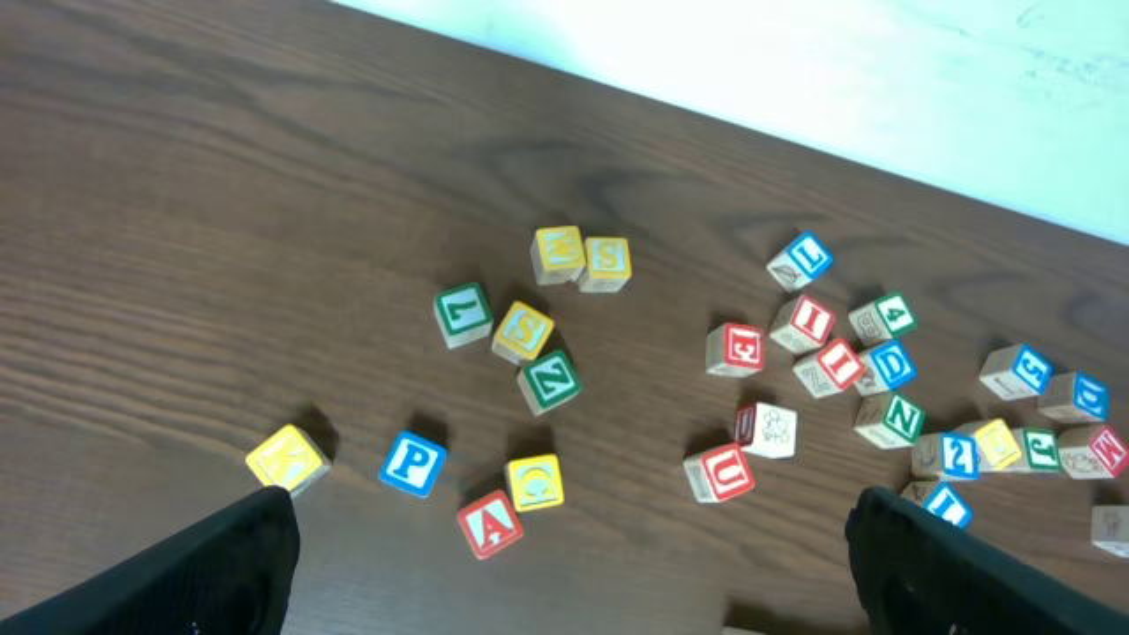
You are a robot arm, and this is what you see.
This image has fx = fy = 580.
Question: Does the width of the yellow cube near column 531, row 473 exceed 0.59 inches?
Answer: yes

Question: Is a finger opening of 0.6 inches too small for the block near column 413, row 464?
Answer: yes

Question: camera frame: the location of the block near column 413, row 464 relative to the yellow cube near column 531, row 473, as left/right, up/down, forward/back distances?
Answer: 2.7 inches left; 0.3 inches up; 0.5 inches back

